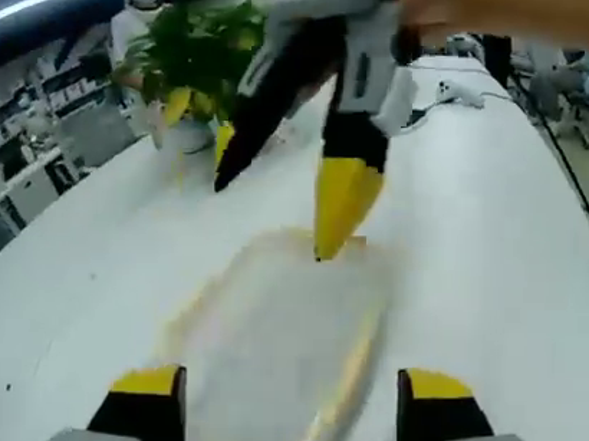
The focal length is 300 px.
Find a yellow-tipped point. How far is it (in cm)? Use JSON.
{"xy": [349, 186], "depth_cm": 12.5}
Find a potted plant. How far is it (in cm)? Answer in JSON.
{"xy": [193, 56], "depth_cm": 39.8}
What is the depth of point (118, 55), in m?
1.009
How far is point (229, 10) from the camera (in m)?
0.394
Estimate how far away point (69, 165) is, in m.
1.940
